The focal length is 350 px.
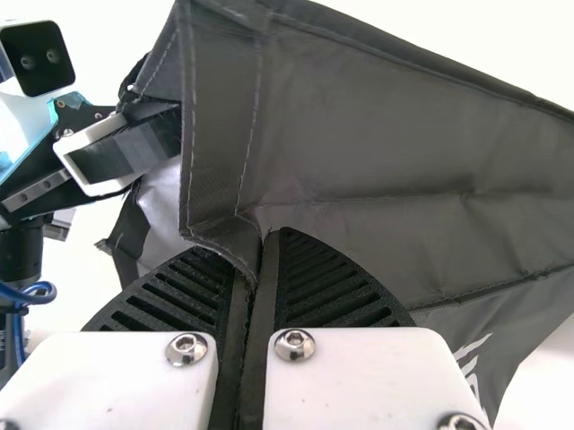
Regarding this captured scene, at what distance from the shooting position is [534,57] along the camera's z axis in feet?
1.510

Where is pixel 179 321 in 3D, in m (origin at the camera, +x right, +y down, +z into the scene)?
(-0.024, 0.024, 0.077)

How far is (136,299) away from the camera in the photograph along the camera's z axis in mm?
82

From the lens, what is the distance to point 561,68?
1.412 feet

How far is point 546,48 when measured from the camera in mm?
451

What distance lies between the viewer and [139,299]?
0.082 metres

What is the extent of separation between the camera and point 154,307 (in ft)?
0.262

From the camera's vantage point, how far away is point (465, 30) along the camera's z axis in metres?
0.511

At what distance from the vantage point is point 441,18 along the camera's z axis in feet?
1.663

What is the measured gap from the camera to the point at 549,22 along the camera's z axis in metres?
0.458

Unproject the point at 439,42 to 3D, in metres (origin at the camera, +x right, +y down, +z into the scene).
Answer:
(0.228, -0.260, 0.526)
